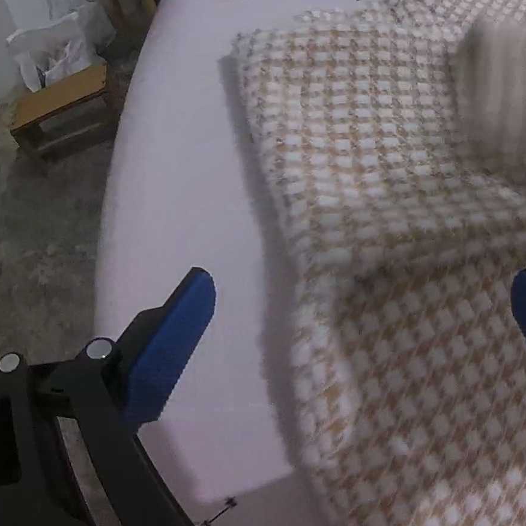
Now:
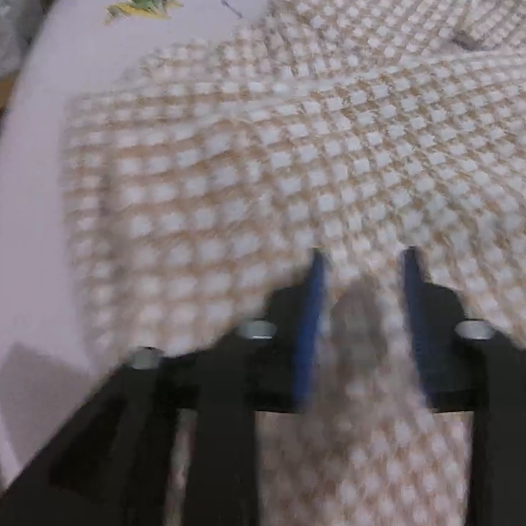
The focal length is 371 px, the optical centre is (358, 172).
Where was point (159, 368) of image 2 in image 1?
on the gripper
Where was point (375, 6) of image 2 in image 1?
out of view
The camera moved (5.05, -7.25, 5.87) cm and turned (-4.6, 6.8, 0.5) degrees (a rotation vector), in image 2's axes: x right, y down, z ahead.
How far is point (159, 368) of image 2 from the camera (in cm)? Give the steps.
Same point in image 1: it moves with the camera, so can't triangulate
Depth by eye ≈ 6.2 cm
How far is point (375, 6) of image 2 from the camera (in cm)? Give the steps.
Same point in image 1: out of view, so can't triangulate
Depth by eye ≈ 23.6 cm
